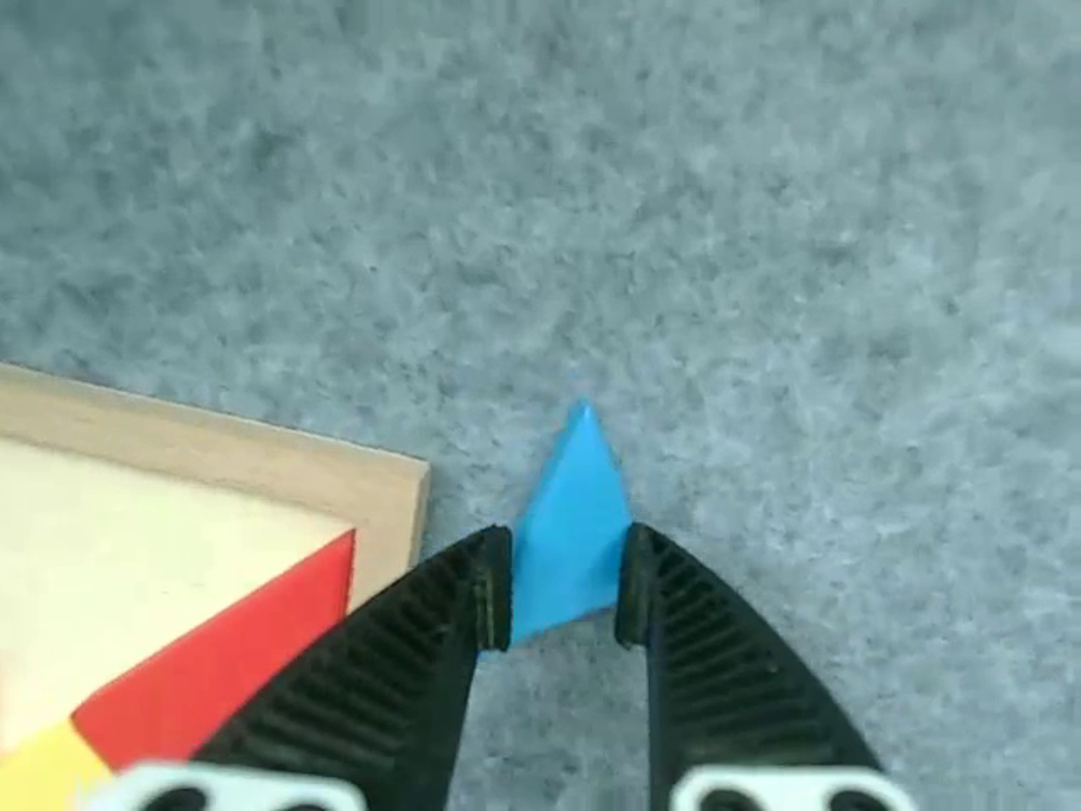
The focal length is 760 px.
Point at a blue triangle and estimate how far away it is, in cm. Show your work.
Position in the image: (573, 490)
Endpoints: (554, 626), (593, 408)
Span in the image = √((593 − 554)² + (626 − 408)²) = 221 px
True span ≈ 3.7 cm
Distance from the camera = focal length × true span ÷ span in the image = 760 × 3.7 ÷ 221 = 12.7 cm
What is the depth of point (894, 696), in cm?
13.2
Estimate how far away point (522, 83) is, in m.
0.11
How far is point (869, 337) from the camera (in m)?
0.12
